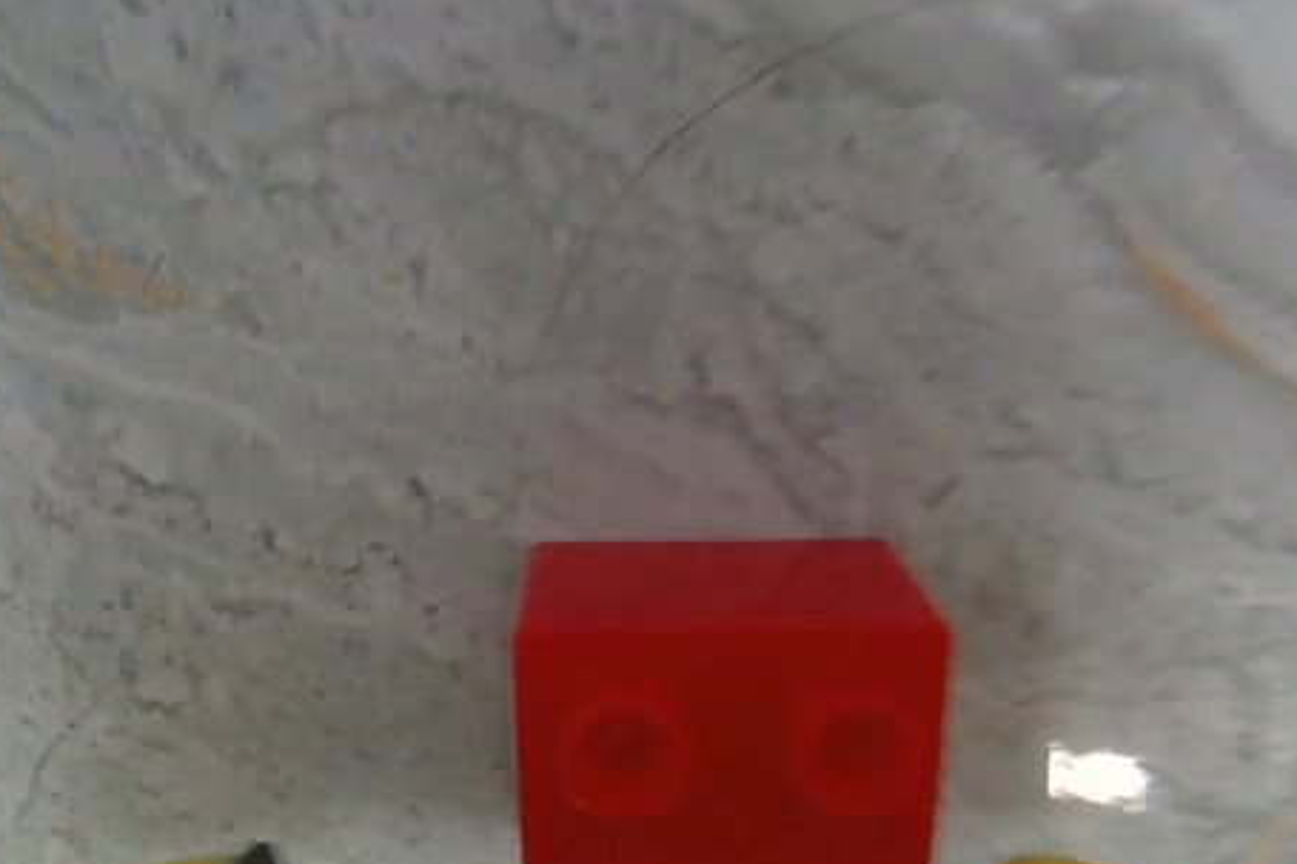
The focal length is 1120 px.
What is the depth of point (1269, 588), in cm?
9.9
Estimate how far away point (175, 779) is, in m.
0.103
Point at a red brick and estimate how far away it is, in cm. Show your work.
Pixel: (731, 771)
Opposite edges: (521, 776), (943, 771)
Apparent size = sqrt((943 - 521)^2 + (776 - 771)^2) = 422 px
Actual size ≈ 3.2 cm
Distance from the camera = focal length * actual size / apparent size = 1120 * 3.2 / 422 = 8.5 cm
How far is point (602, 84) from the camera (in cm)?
8.7
